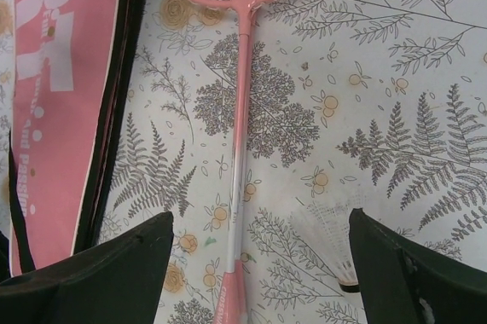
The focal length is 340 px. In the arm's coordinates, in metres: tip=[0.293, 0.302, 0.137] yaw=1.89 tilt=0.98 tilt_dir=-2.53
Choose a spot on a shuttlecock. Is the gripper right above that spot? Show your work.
Shuttlecock: at (330, 239)
Where the gripper would land: (323, 208)
Error right in the picture ≈ 0.005 m
Error up in the picture ≈ -0.024 m
Picture right, in the arm's axes = (cos(yaw), sin(yaw)) = (cos(1.89), sin(1.89)) = (-0.314, 0.949)
Picture up, in the arm's axes = (-sin(yaw), cos(yaw)) = (-0.949, -0.314)
Move = error right × picture right + error up × picture up = 0.005 × (-0.314, 0.949) + (-0.024) × (-0.949, -0.314) = (0.021, 0.012) m
New position = tip + move = (0.293, 0.302) + (0.021, 0.012) = (0.314, 0.314) m
Distance to move = √(0.021² + 0.012²) = 0.024 m
Lined up (within 0.02 m)? 0.024 ≥ 0.02, so no
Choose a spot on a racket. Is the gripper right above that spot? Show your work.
Racket: at (243, 96)
Where the gripper would land: (323, 208)
Error right in the picture ≈ -0.057 m
Error up in the picture ≈ 0.086 m
Picture right, in the arm's axes = (cos(yaw), sin(yaw)) = (cos(1.89), sin(1.89)) = (-0.314, 0.949)
Picture up, in the arm's axes = (-sin(yaw), cos(yaw)) = (-0.949, -0.314)
Move = error right × picture right + error up × picture up = -0.057 × (-0.314, 0.949) + 0.086 × (-0.949, -0.314) = (-0.064, -0.081) m
New position = tip + move = (0.293, 0.302) + (-0.064, -0.081) = (0.229, 0.221) m
Distance to move = √((-0.064)² + (-0.081)²) = 0.103 m
Lined up (within 0.02 m)? 0.103 ≥ 0.02, so no
